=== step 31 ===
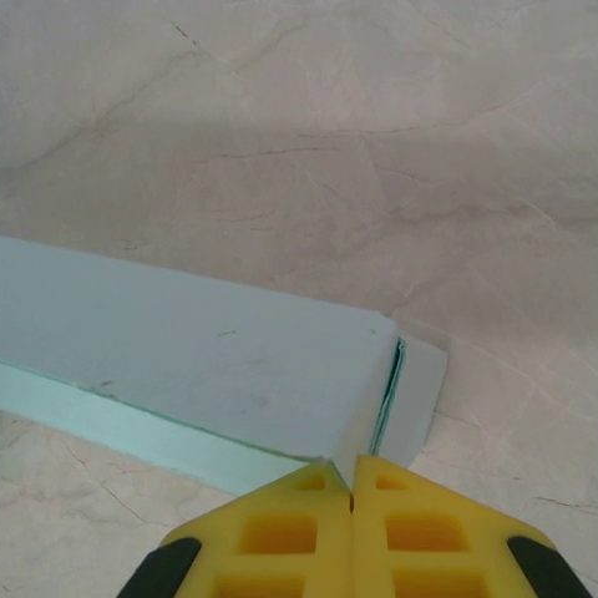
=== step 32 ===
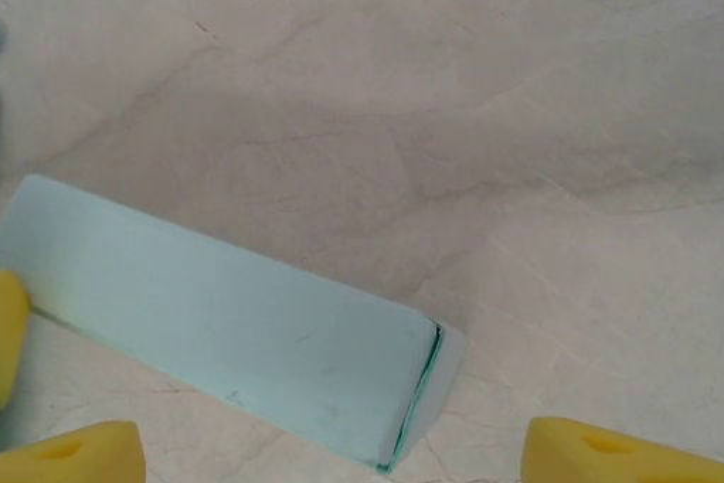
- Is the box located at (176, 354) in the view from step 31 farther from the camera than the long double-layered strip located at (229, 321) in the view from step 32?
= No
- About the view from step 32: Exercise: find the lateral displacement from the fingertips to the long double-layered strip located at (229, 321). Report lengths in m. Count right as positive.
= -0.028
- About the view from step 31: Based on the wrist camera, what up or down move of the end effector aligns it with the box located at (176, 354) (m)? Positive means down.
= -0.014
